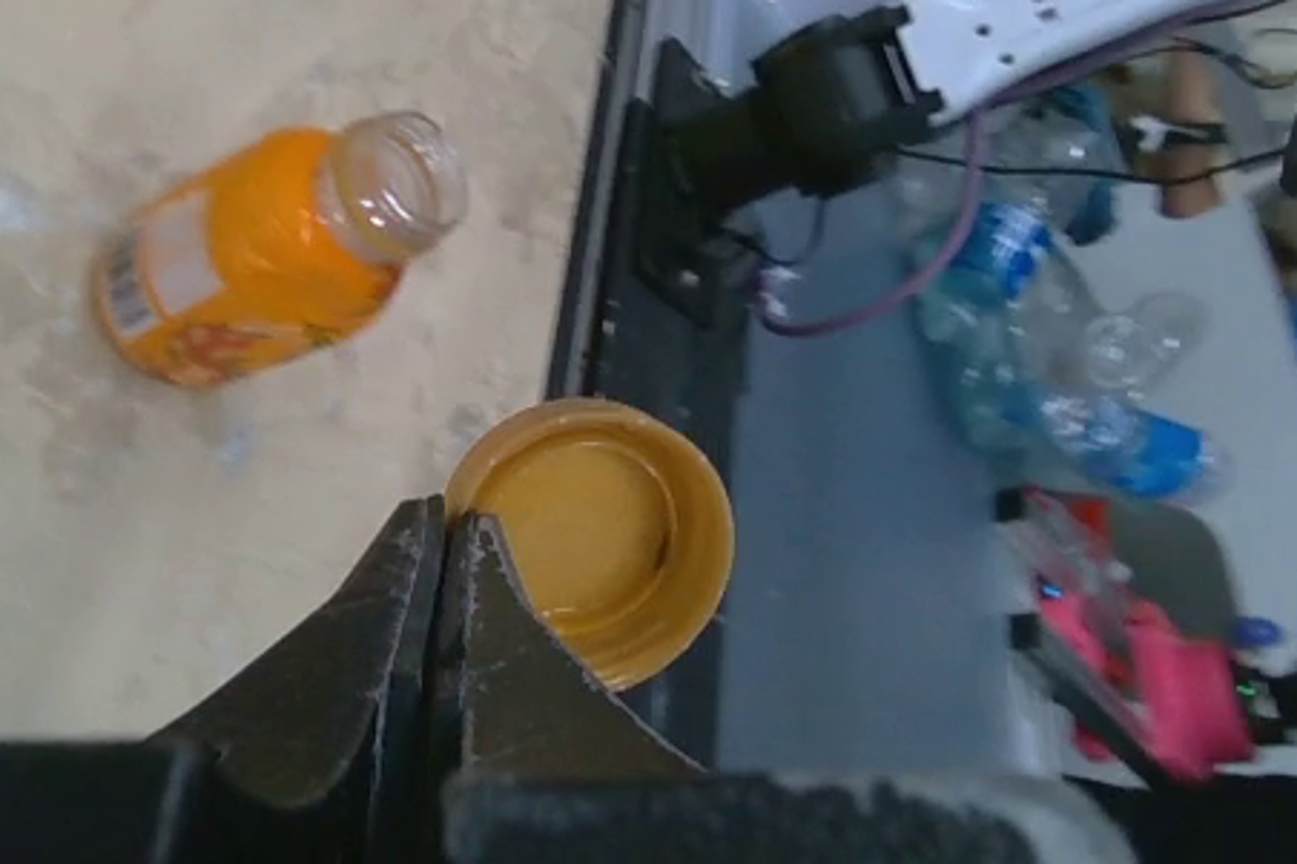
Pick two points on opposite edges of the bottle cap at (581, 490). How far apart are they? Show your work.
Real span ≈ 4.0 cm
Endpoints: (513, 413), (702, 626)
Span in the image = √((702 − 513)² + (626 − 413)²) = 285 px
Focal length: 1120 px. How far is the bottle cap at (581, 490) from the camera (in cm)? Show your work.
Depth = focal length × real span ÷ span in the image = 1120 × 4.0 ÷ 285 = 15.7 cm
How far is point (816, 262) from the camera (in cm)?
79.6
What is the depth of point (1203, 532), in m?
1.192
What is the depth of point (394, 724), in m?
0.081
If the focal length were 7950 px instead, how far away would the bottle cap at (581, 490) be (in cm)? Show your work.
Depth = focal length × real span ÷ span in the image = 7950 × 4.0 ÷ 285 = 111.6 cm
